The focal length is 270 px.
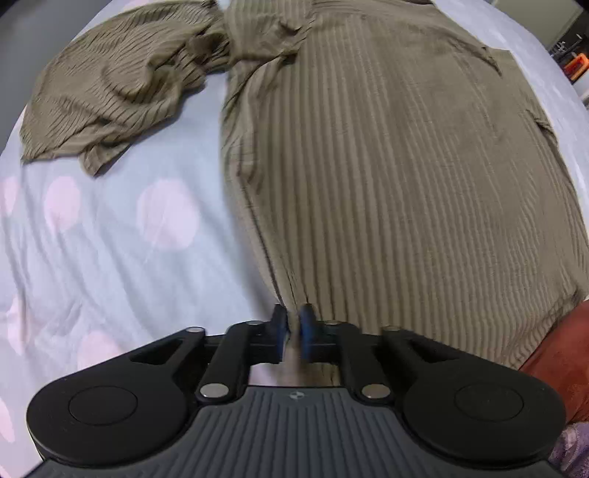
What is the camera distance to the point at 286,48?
280mm

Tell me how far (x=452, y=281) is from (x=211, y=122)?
30.2cm

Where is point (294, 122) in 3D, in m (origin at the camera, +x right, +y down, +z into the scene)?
(-0.002, -0.130, 0.270)

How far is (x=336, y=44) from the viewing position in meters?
0.312

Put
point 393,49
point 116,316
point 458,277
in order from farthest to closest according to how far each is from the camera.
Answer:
point 393,49
point 458,277
point 116,316

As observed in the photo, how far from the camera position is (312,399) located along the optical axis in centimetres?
5.7

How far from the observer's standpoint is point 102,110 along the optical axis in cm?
21.6

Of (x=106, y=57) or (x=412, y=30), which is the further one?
(x=412, y=30)

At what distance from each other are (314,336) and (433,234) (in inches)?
8.23

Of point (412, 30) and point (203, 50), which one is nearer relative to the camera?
point (203, 50)

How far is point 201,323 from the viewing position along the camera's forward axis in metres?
0.214

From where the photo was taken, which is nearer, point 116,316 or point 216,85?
point 116,316

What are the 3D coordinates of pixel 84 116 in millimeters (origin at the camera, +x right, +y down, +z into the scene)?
(-254, -155, 228)

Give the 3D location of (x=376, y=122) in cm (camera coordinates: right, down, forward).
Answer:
(9.1, -13.9, 28.0)

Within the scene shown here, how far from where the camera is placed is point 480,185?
0.921ft

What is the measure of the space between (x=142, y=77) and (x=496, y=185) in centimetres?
45.1

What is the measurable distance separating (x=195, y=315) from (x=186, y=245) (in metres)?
0.062

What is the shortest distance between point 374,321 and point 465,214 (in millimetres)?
165

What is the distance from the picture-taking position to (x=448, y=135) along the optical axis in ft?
0.962

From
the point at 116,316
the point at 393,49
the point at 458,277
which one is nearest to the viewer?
the point at 116,316

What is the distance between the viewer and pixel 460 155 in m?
0.288

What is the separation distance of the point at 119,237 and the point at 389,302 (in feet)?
0.851

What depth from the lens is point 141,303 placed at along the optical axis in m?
0.210
